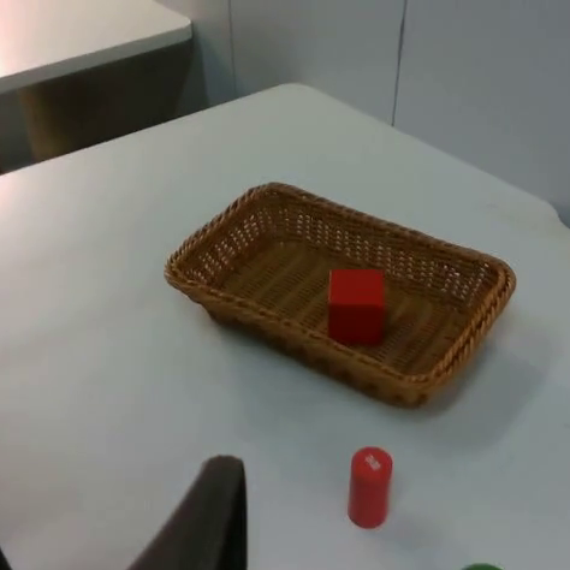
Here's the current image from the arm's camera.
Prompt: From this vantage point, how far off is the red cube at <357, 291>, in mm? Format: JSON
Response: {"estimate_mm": 654}

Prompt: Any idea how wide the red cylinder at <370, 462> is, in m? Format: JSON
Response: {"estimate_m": 0.027}

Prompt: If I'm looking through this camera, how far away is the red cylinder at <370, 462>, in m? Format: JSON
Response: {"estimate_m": 0.506}

